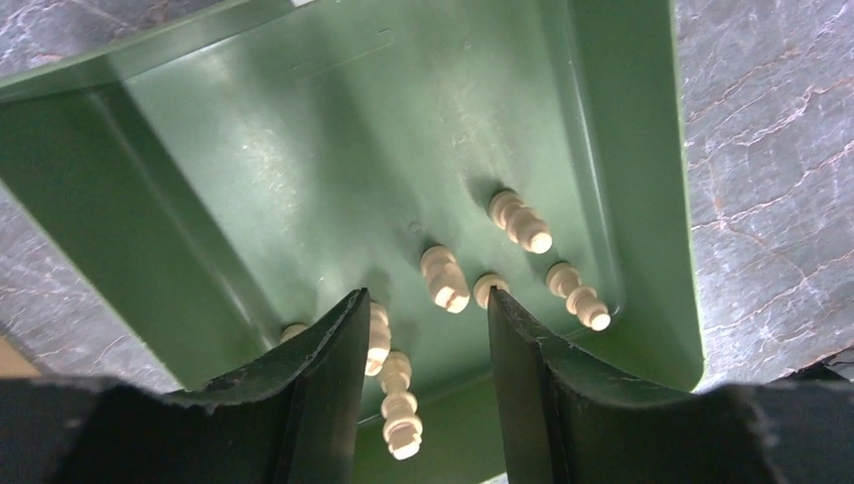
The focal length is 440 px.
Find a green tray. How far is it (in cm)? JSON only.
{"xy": [247, 156], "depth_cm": 17.2}
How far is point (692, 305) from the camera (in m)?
0.170
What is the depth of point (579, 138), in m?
0.194
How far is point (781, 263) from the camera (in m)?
0.248
